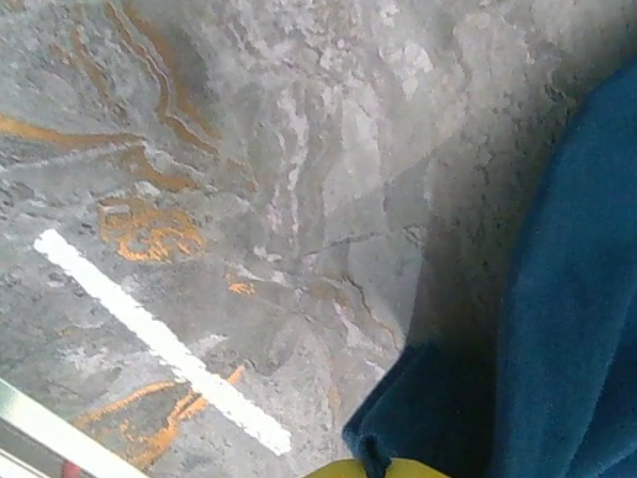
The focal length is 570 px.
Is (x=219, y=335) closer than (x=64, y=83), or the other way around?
(x=64, y=83)

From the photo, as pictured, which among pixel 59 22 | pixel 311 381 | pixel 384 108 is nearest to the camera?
pixel 59 22

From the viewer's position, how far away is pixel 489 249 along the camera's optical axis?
0.543ft

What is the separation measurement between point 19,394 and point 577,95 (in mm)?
166

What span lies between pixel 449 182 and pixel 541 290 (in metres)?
0.038

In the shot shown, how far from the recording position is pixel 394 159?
0.486 feet

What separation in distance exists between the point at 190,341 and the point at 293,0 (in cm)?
8.8

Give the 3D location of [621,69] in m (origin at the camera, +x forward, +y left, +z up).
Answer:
(0.152, -0.082, 0.046)

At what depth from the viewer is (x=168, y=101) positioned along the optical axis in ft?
0.428

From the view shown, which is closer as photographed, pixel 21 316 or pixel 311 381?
pixel 21 316

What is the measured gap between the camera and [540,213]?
15.0 cm

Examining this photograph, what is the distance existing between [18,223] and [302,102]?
0.227ft

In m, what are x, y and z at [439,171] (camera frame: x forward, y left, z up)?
(0.152, -0.032, 0.018)

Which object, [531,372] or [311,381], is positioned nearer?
[531,372]

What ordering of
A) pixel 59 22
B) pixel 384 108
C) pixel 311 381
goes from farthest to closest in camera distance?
1. pixel 311 381
2. pixel 384 108
3. pixel 59 22

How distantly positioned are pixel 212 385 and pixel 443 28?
0.365 feet

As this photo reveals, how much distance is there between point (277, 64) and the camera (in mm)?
133

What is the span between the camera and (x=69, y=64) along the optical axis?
0.124 metres

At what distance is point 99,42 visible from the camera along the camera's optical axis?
123mm

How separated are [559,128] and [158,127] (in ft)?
0.345

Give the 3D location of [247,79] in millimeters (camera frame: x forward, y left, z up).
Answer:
(133, 16, 36)

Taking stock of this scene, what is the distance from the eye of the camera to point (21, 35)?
12.0 cm

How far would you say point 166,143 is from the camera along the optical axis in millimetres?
134
